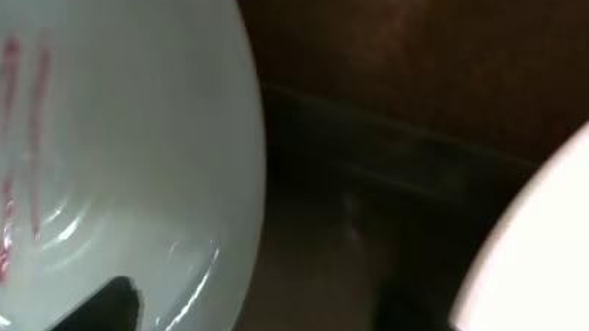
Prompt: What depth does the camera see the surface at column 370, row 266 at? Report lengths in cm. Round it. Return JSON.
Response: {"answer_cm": 14}

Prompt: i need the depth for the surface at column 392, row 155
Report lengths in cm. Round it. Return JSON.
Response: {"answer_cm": 13}

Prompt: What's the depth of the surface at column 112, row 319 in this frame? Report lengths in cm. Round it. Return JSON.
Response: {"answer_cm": 8}

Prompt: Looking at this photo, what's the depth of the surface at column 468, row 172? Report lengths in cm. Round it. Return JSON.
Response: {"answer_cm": 13}

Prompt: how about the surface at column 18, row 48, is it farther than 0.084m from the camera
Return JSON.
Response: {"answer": true}

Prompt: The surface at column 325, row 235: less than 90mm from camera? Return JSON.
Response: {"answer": false}

